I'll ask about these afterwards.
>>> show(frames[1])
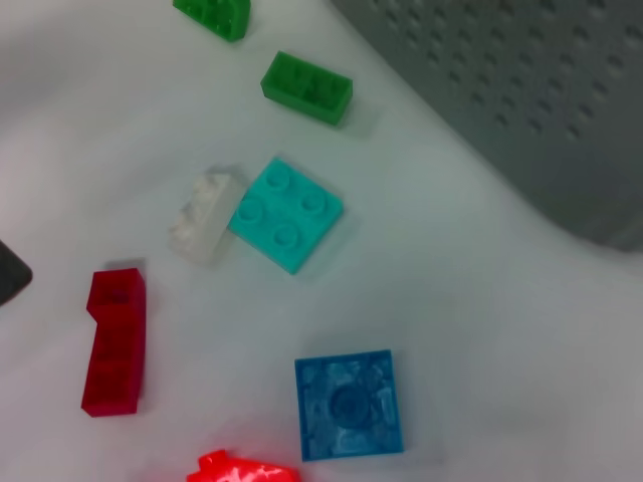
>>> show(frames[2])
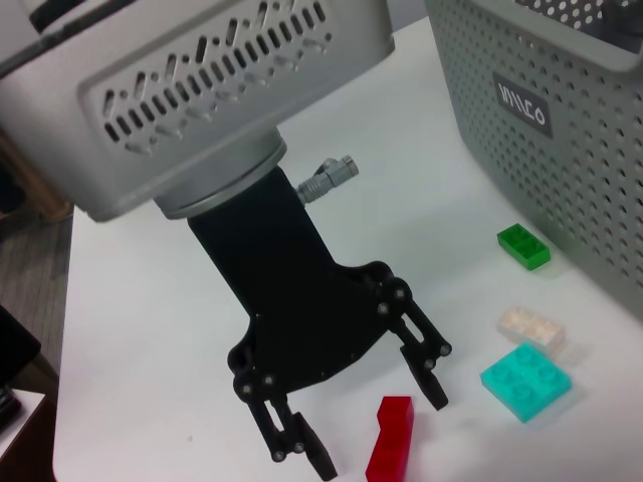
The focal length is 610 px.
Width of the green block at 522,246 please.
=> Probably around 0.7in.
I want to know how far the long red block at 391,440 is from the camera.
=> About 12.0in.
